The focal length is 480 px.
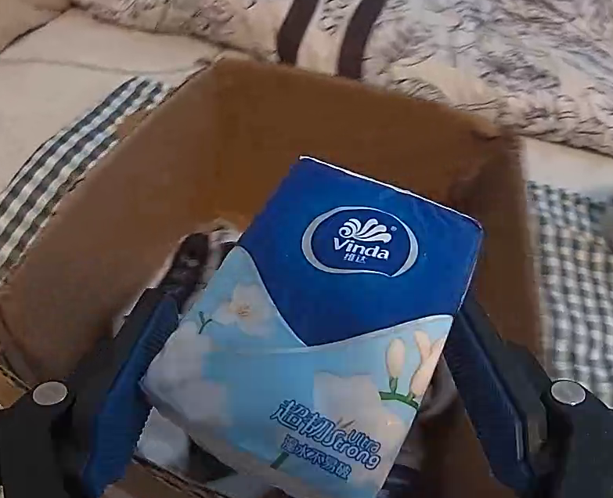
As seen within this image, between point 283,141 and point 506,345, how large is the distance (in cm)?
28.4

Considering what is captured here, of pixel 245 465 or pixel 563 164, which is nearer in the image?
pixel 245 465

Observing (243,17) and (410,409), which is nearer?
(410,409)

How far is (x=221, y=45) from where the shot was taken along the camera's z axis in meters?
0.643

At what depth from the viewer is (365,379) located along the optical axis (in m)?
0.090

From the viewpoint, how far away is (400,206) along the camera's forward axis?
111 mm

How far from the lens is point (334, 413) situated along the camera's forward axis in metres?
0.087

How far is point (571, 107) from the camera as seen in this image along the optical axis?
0.525 metres

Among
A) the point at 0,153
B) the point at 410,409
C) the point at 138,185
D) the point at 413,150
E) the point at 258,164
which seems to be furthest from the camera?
the point at 0,153

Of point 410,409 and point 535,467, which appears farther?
point 410,409

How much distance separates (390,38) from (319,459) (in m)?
0.588

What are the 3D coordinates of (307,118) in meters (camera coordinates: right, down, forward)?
(0.000, -0.092, 0.335)

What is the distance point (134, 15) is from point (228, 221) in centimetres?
43.7

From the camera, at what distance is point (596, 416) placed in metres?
0.070

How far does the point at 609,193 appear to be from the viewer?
1.649 feet

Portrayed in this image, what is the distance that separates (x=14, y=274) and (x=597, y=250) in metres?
0.483

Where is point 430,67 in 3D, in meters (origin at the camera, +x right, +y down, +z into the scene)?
(0.154, -0.221, 0.553)

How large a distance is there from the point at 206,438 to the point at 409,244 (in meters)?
0.060

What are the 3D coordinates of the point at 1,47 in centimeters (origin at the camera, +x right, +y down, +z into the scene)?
(-46.5, -28.4, 57.4)

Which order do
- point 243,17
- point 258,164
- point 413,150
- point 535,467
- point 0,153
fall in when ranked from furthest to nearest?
point 243,17 → point 0,153 → point 258,164 → point 413,150 → point 535,467

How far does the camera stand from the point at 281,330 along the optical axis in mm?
95

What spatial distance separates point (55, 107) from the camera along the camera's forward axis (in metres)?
0.501

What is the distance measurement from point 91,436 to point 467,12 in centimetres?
77.7
